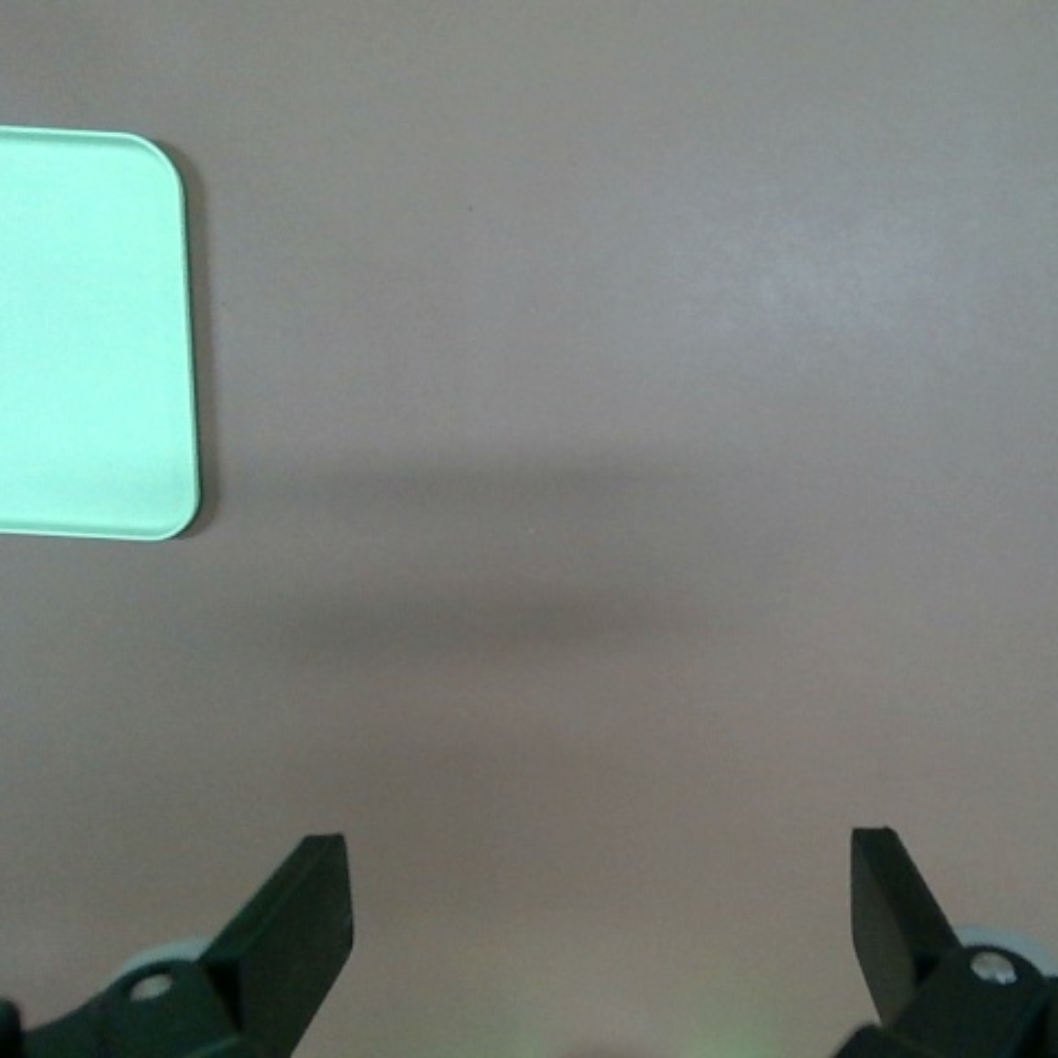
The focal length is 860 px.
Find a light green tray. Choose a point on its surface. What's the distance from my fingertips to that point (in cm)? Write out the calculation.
Where the fingertips would meet: pixel (601, 843), depth ~ 16.4 cm
Light green tray: pixel (71, 408), depth ~ 58.1 cm
Ahead = object depth - fingertip depth = 58.1 - 16.4 = 41.7 cm
Right of the fingertips ~ -39.3 cm
Down from the fingertips ~ -14.5 cm
Distance = sqrt(ahead**2 + right**2 + down**2) = sqrt(41.7**2 + (-39.3)**2 + (-14.5)**2) = 59.1 cm
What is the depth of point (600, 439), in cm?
57.9
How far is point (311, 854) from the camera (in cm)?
13.9
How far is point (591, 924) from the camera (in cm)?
65.8
